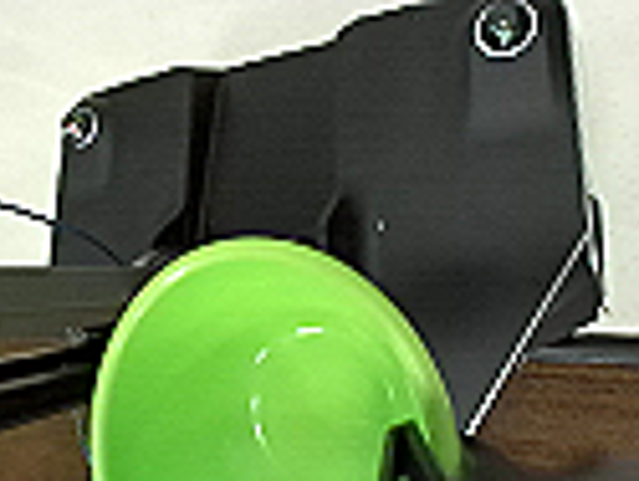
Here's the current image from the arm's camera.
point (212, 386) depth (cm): 17.2
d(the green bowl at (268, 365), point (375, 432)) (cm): 4.7
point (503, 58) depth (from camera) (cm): 40.6
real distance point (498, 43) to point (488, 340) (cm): 26.4
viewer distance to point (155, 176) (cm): 57.8
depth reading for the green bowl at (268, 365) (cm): 17.7
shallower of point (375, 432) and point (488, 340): point (375, 432)
